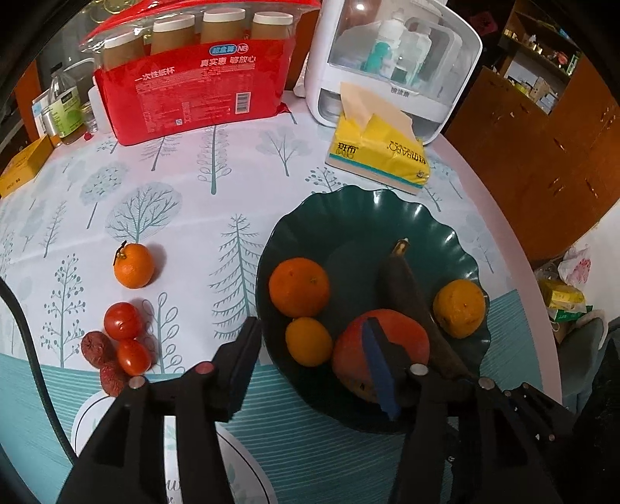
true width of the orange near (298, 282): 43 millimetres
nearest to cam (the tree-print cloth near (203, 196)|the orange near (298, 282)): the orange
